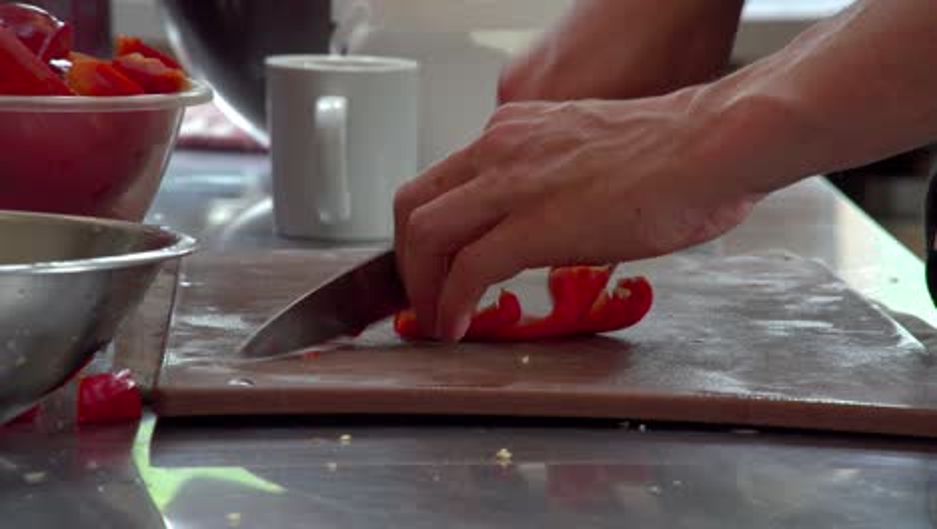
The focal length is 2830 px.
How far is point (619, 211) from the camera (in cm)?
123.3
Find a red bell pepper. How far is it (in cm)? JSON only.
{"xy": [565, 313], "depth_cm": 129.3}
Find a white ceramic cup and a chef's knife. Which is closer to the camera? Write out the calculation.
White ceramic cup: pixel (341, 143), depth ≈ 162.4 cm
Chef's knife: pixel (333, 309), depth ≈ 128.8 cm
Depths: 128.8 < 162.4
Closer: chef's knife
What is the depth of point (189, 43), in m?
1.79
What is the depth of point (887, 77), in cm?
117.1
